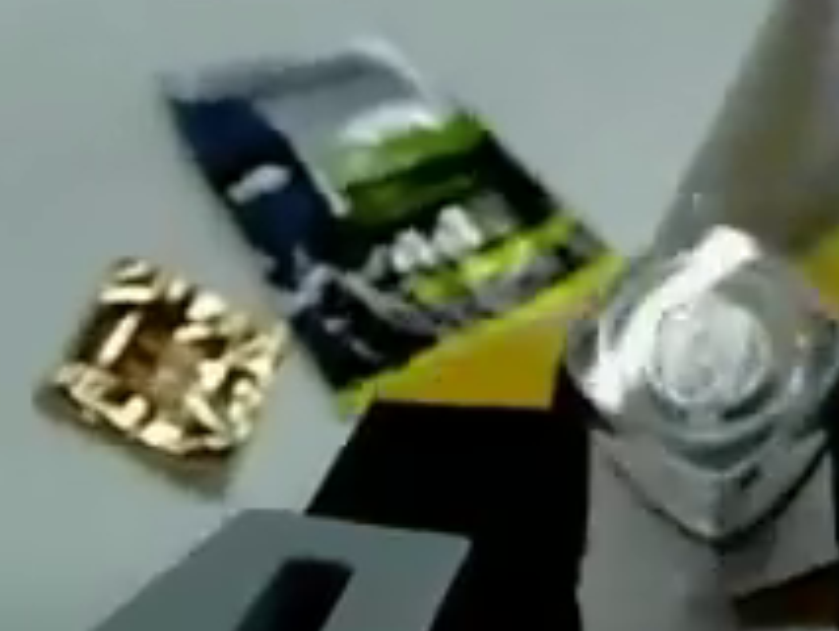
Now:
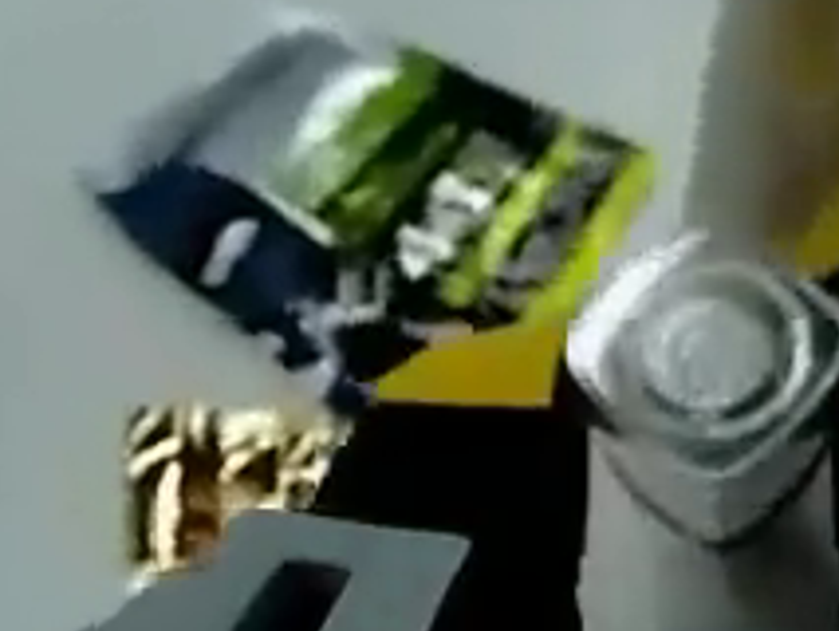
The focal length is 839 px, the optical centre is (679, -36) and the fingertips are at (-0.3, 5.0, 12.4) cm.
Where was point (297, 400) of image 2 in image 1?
[266, 308]
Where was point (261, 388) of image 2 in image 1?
[243, 289]
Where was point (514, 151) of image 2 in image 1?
[513, 214]
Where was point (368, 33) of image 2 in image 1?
[433, 84]
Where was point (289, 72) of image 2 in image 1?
[356, 82]
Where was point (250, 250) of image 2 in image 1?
[276, 190]
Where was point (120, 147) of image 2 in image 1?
[198, 73]
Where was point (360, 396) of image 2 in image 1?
[328, 339]
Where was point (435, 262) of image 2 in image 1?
[421, 265]
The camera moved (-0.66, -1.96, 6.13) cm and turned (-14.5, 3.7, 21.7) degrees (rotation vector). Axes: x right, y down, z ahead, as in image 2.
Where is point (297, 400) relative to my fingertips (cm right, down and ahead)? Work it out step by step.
Match in image 1: (266, 308)
Lens distortion: large, but it mostly cancels out here
Without the rotation = (266, 308) rotated by (14.5, -3.7, -21.7) degrees = (348, 216)
Shift in y = 216 − 400 = -184 px
Pixels from centre = 216 − (-36) = 252 px
Depth = (focal length × move down − pixels from centre × move ahead) ÷ shift = (839 × (-1.96) − 252 × 6.13) ÷ (-184) = (-1644.44 − 1544.76) ÷ (-184) = -3189.2 ÷ (-184) = 17.3 cm
Right of the camera ≈ -9.6 cm
Down from the camera ≈ 10.9 cm
From the fingertips = (right, down, depth) − fingertips = (-9.6, 10.9, 17.3) − (-0.3, 5.0, 12.4) = (-9.3, 5.9, 4.9) cm
Would closing now pinch that exact spot? no
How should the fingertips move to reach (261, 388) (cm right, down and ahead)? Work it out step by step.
Match in image 1: (243, 289)
Lens distortion: large, but it mostly cancels out here
Without the rotation = (243, 289) rotated by (14.5, -3.7, -21.7) degrees = (320, 210)
Shift in y = 210 − 388 = -178 px
Pixels from centre = 210 − (-36) = 246 px
Depth = (focal length × move down − pixels from centre × move ahead) ÷ shift = (839 × (-1.96) − 246 × 6.13) ÷ (-178) = (-1644.44 − 1507.98) ÷ (-178) = -3152.42 ÷ (-178) = 17.7 cm
Right of the camera ≈ -10.8 cm
Down from the camera ≈ 10.9 cm
From the fingertips = (right, down, depth) − fingertips = (-10.8, 10.9, 17.7) − (-0.3, 5.0, 12.4) = (-10.5, 5.9, 5.3) cm
Would closing now pinch that exact spot? no
